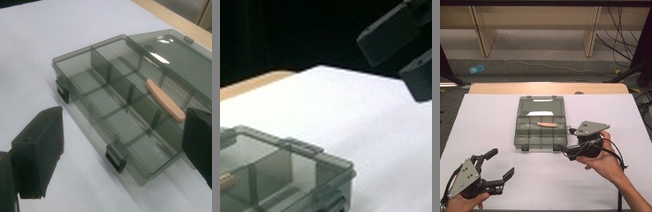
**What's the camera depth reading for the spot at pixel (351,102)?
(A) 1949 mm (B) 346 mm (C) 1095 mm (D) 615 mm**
D

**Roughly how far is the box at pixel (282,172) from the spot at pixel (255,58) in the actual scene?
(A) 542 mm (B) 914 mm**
B

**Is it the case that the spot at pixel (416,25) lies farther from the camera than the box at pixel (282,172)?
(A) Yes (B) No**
B

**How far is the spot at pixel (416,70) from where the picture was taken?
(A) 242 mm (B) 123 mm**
A

